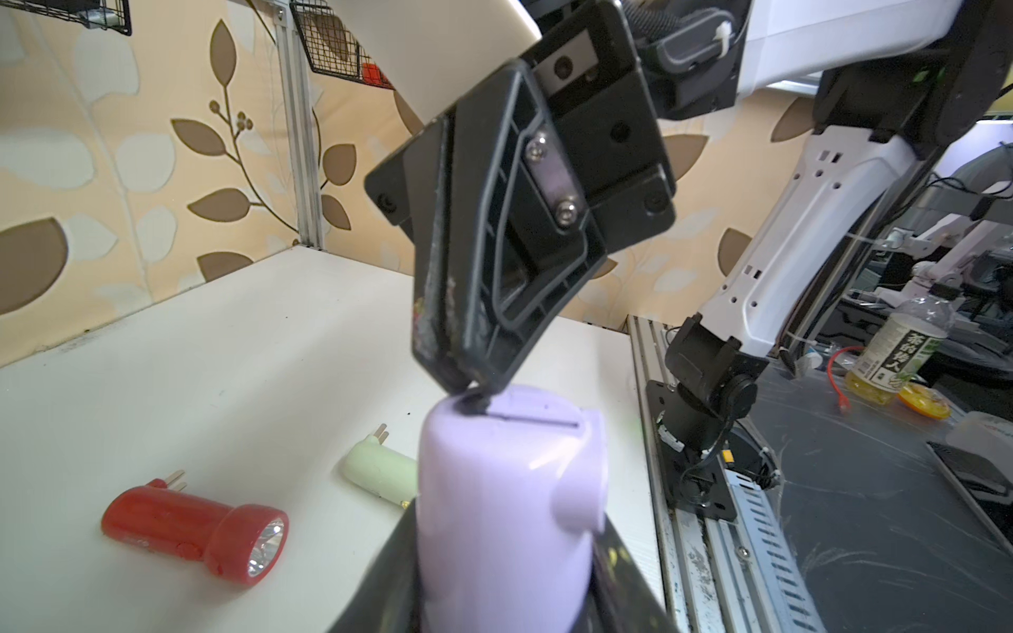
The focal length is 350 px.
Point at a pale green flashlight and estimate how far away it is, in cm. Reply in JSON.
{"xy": [381, 470], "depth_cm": 31.8}
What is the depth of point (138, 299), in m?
0.52
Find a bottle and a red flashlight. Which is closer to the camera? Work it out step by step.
Bottle: at (898, 352), depth ≈ 55.2 cm
Red flashlight: at (180, 526), depth ≈ 25.5 cm
Comparison: 25.5 < 55.2
Closer to the camera: red flashlight
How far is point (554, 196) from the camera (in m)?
0.12
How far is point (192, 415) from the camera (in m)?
0.37
